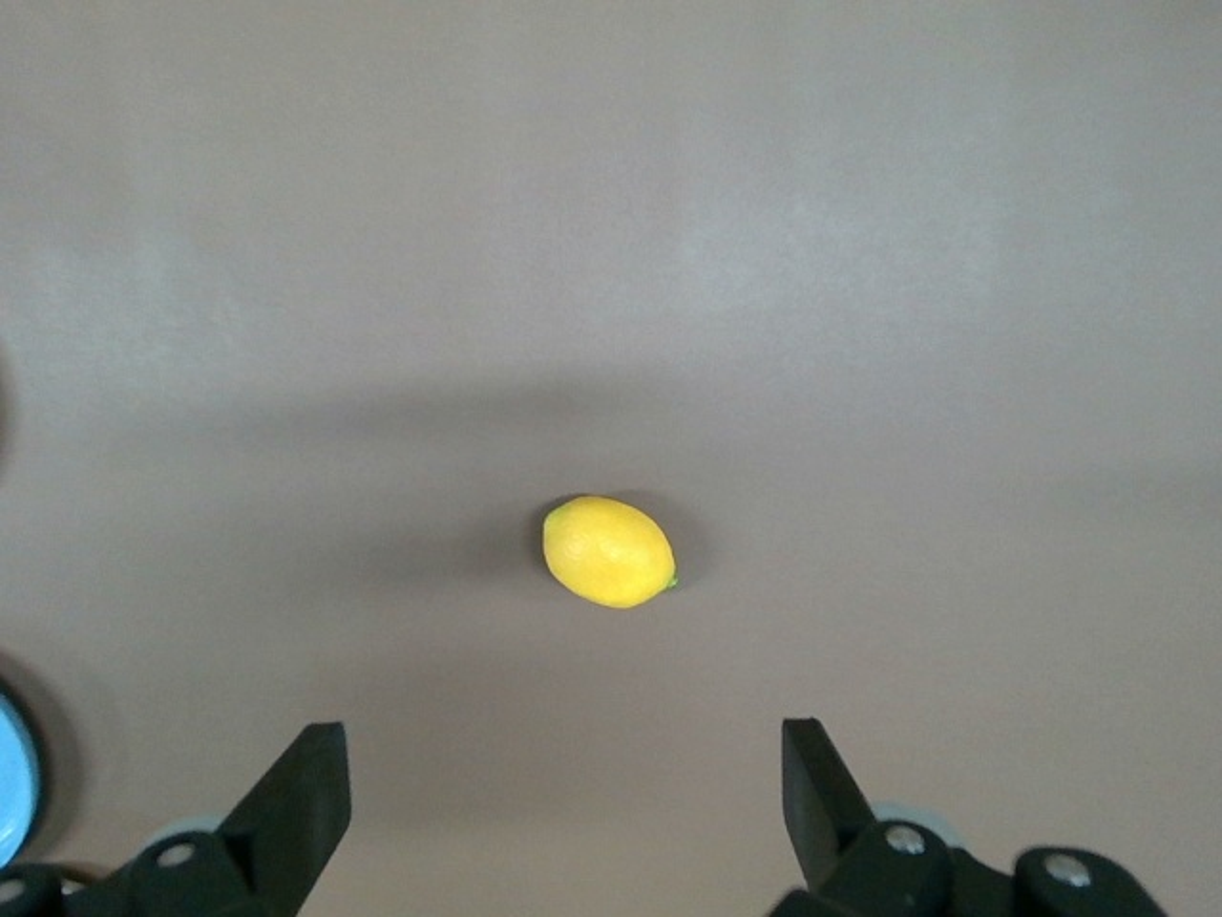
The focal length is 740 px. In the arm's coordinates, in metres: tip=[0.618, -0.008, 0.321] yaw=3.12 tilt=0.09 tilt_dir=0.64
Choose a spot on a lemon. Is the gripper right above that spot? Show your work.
Lemon: pixel (606, 551)
Where the gripper would land: (627, 471)
Offset right in the image ≈ -0.011 m
Offset up in the image ≈ -0.038 m
Image right, in the arm's axes = (cos(yaw), sin(yaw)) = (cos(3.12), sin(3.12)) = (-1.000, 0.022)
Image up, in the arm's axes = (-sin(yaw), cos(yaw)) = (-0.022, -1.000)
Move = offset right × image right + offset up × image up = -0.011 × (-1.000, 0.022) + (-0.038) × (-0.022, -1.000) = (0.012, 0.038) m
Target = tip + move = (0.618, -0.008) + (0.012, 0.038) = (0.630, 0.030) m
Length of the move = √(0.012² + 0.038²) = 0.040 m
Lined up (within 0.02 m)? 0.040 ≥ 0.02, so no
